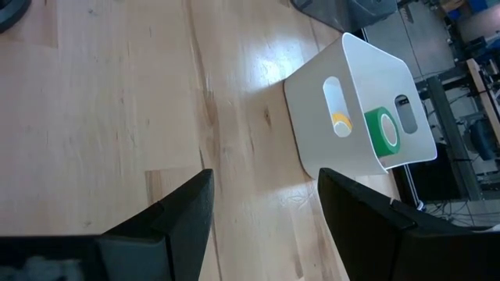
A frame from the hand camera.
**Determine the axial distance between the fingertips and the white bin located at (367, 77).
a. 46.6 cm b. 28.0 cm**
b

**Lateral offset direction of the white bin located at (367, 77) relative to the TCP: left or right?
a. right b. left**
a

